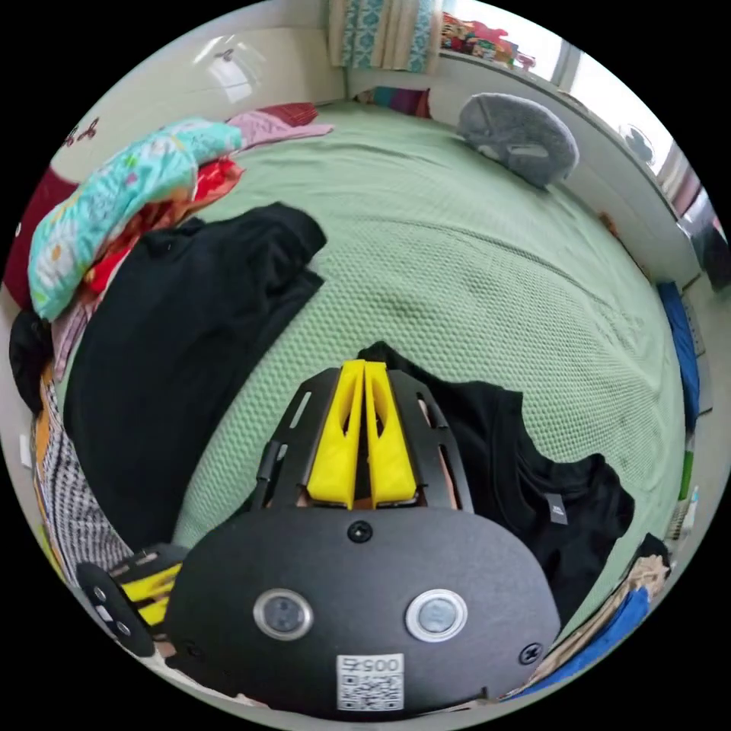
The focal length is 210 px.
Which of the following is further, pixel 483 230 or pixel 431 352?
pixel 483 230

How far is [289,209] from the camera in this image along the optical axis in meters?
0.146

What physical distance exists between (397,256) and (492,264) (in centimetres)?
11.8

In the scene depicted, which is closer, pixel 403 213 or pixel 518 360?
pixel 518 360

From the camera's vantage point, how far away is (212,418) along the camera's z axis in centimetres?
13.1

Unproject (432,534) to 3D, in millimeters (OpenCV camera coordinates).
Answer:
(17, 43, 43)

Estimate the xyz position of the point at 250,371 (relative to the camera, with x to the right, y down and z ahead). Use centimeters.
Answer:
(-9.3, 0.2, 15.3)

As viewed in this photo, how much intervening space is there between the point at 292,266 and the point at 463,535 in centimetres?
18.4

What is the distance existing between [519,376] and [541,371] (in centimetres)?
3.3

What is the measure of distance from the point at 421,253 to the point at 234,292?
0.606 ft

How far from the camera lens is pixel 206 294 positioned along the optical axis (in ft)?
0.448

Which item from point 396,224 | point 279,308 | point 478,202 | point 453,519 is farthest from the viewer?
point 478,202

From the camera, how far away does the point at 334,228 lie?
8.23 inches

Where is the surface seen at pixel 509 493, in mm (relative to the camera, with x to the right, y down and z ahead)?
(117, 103, 133)

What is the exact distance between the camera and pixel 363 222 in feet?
0.707

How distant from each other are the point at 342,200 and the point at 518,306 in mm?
258

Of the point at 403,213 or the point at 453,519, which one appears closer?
the point at 453,519

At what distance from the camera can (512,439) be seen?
139 millimetres

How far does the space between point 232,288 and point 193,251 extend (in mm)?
107

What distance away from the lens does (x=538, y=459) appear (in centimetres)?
14.2

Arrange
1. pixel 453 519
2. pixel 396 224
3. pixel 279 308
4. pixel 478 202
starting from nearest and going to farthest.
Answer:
pixel 453 519 < pixel 279 308 < pixel 396 224 < pixel 478 202

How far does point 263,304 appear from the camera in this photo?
5.50 inches

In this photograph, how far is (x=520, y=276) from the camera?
21.0 centimetres
